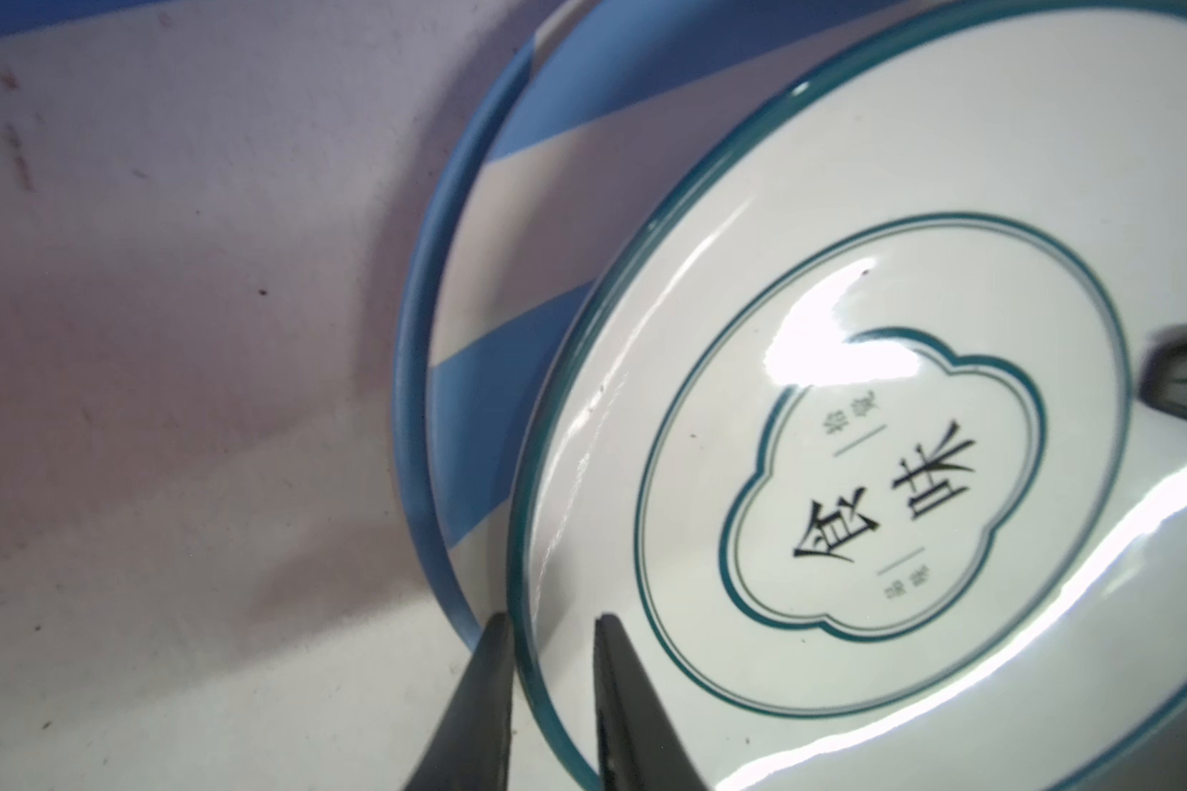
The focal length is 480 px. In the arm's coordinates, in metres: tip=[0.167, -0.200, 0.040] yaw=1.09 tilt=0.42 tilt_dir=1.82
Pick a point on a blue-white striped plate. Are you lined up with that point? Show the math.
Blue-white striped plate: pixel (495, 247)
Spot straight below the gripper: (528, 605)
Error right in the picture: about -0.005 m
Error up in the picture: about 0.073 m
Picture right, in the arm's axes = (cos(yaw), sin(yaw)) = (cos(1.09), sin(1.09)) = (0.462, 0.887)
Picture up, in the arm's axes = (-sin(yaw), cos(yaw)) = (-0.887, 0.462)
Move = error right * picture right + error up * picture up = -0.005 * (0.462, 0.887) + 0.073 * (-0.887, 0.462) = (-0.067, 0.029) m
Goal = tip + move = (0.167, -0.200) + (-0.067, 0.029) = (0.100, -0.171) m
Length of the move = sqrt((-0.067)^2 + 0.029^2) = 0.073 m
Lined up (within 0.02 m)? 0.073 >= 0.02, so no
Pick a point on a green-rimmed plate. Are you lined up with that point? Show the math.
Green-rimmed plate: pixel (905, 471)
Spot straight below the gripper: (528, 605)
Error right in the picture: about 0.093 m
Error up in the picture: about 0.023 m
Picture right, in the arm's axes = (cos(yaw), sin(yaw)) = (cos(1.09), sin(1.09)) = (0.462, 0.887)
Picture up, in the arm's axes = (-sin(yaw), cos(yaw)) = (-0.887, 0.462)
Move = error right * picture right + error up * picture up = 0.093 * (0.462, 0.887) + 0.023 * (-0.887, 0.462) = (0.023, 0.093) m
Goal = tip + move = (0.167, -0.200) + (0.023, 0.093) = (0.190, -0.107) m
Length of the move = sqrt(0.023^2 + 0.093^2) = 0.096 m
Lined up (within 0.02 m)? 0.096 >= 0.02, so no
